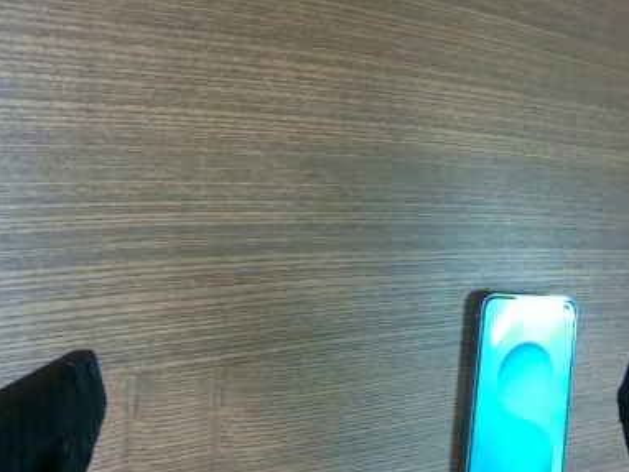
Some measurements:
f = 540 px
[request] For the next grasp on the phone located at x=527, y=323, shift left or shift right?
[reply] right
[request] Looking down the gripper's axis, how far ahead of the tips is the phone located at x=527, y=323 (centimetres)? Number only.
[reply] 17.1
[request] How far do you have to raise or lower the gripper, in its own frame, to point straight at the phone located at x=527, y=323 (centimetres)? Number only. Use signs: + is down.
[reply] 13.1
